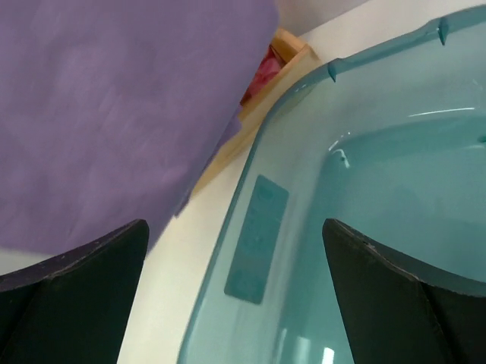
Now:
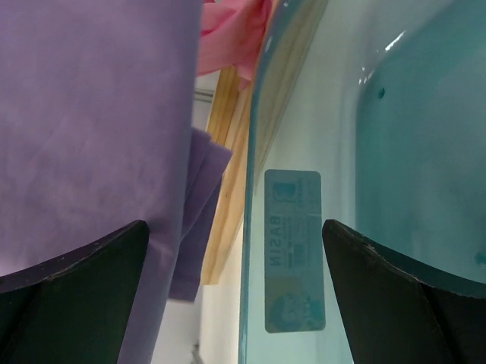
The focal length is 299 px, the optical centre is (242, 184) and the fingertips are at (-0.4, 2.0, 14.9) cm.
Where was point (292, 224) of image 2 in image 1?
[263, 220]
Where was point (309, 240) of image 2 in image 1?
[269, 237]
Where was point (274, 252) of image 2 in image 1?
[246, 235]
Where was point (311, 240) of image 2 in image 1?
[270, 237]
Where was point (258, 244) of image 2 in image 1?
[237, 224]
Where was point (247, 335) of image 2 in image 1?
[206, 289]
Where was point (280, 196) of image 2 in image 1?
[262, 197]
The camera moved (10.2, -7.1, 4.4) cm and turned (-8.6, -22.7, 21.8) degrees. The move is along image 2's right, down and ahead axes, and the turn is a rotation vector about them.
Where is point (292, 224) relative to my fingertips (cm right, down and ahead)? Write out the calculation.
In image 1: (263, 220)
Lens distortion: small
With the camera's turn undone = (263, 220) rotated by (8.6, 22.7, -21.8) degrees = (394, 141)
Shift in x = 394 - 292 = 102 px
Pixels from centre = 394 - 242 = 152 px
Depth = (focal length × move right - pixels from centre × move ahead) / shift = (299 × 10.2 - 152 × 4.4) / 102 = (3049.8 - 668.8) / 102 = 2381 / 102 = 23.3 cm
Right of the camera = (x - centre x) × depth / focal length = (292 - 242) × 23.3 / 299 = 3.9 cm
Down from the camera = (y - centre y) × depth / focal length = (224 - 184) × 23.3 / 299 = 3.1 cm
From the fingertips = (right, down, depth) - fingertips = (3.9, 3.1, 23.3) - (-0.4, 2.0, 14.9) = (4.3, 1.1, 8.4) cm
Is that point where the fingertips would close? no
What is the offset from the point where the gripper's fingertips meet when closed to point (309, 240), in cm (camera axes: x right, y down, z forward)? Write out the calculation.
In image 1: (269, 237)
Lens distortion: small
With the camera's turn undone = (269, 237) rotated by (8.6, 22.7, -21.8) degrees = (408, 156)
Shift in x = 408 - 309 = 99 px
Pixels from centre = 408 - 242 = 166 px
Depth = (focal length × move right - pixels from centre × move ahead) / shift = (299 × 10.2 - 166 × 4.4) / 99 = (3049.8 - 730.4) / 99 = 2319.4 / 99 = 23.4 cm
Right of the camera = (x - centre x) × depth / focal length = (309 - 242) × 23.4 / 299 = 5.2 cm
Down from the camera = (y - centre y) × depth / focal length = (240 - 184) × 23.4 / 299 = 4.4 cm
From the fingertips = (right, down, depth) - fingertips = (5.2, 4.4, 23.4) - (-0.4, 2.0, 14.9) = (5.6, 2.4, 8.5) cm
Is that point where the fingertips would close? no
